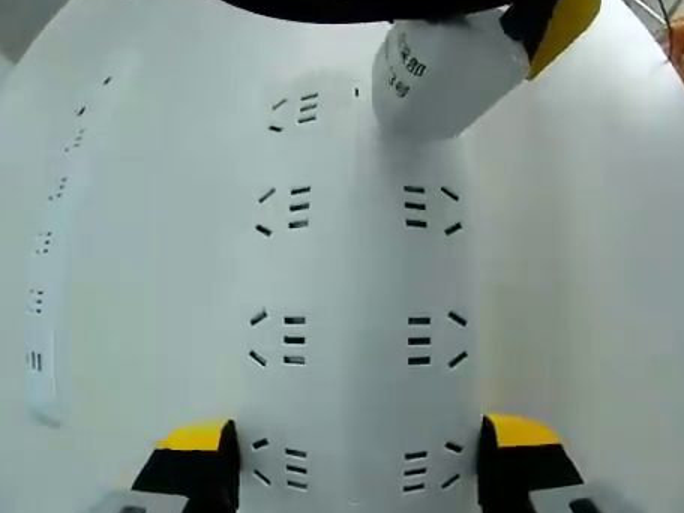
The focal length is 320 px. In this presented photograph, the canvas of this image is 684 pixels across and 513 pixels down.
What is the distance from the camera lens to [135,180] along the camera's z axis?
0.160 m

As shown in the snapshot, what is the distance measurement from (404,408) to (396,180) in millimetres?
72

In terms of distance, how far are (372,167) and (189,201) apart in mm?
102

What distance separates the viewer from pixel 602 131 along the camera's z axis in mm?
147

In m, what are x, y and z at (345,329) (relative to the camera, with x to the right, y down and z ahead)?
(0.001, 0.022, 0.092)

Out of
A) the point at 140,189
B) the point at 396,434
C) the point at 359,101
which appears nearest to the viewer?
the point at 396,434

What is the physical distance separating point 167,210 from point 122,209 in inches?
1.50

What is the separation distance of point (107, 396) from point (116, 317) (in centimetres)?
4.8

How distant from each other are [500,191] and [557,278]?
0.052 m

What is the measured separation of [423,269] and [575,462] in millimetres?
141

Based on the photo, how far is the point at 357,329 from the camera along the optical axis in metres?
0.092

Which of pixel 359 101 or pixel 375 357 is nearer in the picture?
pixel 375 357

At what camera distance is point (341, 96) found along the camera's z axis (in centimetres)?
12.0

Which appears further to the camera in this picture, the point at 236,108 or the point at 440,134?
the point at 236,108

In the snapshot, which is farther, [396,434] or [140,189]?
[140,189]

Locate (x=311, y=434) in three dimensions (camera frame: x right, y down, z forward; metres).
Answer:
(-0.010, 0.056, 0.088)

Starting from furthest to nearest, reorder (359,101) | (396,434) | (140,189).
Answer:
1. (140,189)
2. (359,101)
3. (396,434)

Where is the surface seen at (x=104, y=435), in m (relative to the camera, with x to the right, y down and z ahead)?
(-0.143, 0.103, 0.126)

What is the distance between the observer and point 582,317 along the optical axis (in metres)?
0.123

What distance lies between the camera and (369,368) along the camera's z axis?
0.089 m

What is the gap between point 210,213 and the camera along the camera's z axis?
0.486 ft

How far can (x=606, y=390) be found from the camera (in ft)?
0.368

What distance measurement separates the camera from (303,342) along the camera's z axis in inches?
3.80
